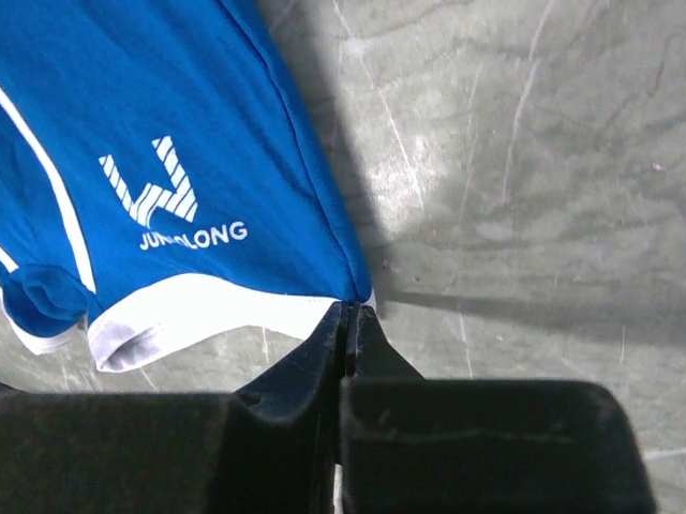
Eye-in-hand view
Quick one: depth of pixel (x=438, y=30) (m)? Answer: 0.105 meters.
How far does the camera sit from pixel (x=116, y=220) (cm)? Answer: 19.1 centimeters, roughly.
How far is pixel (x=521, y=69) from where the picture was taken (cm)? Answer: Roughly 10.1 centimeters from the viewpoint.
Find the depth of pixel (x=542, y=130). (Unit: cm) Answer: Maybe 10.5 centimeters.
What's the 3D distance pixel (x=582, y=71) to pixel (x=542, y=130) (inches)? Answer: It comes to 0.6 inches.
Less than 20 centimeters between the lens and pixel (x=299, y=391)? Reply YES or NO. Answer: YES
